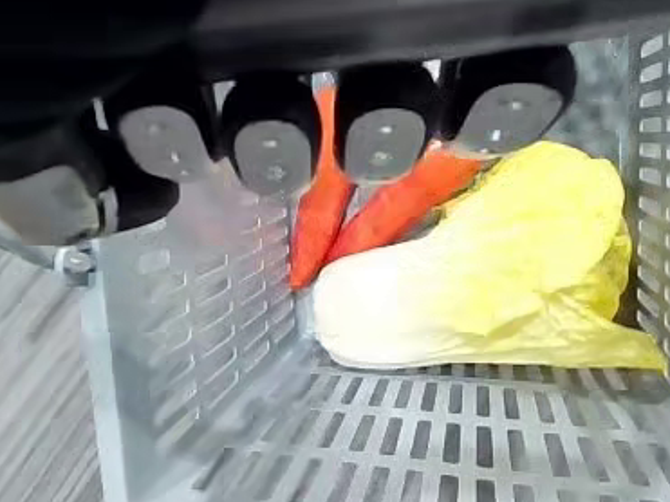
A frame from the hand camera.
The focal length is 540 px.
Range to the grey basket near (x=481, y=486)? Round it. ~26 centimetres.
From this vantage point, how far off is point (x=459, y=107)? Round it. ~9 centimetres.
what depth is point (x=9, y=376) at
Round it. ~63 centimetres.
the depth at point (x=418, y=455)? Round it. ~28 centimetres.
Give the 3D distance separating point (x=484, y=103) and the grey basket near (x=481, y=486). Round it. ~21 centimetres.
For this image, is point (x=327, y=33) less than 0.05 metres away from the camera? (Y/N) N.
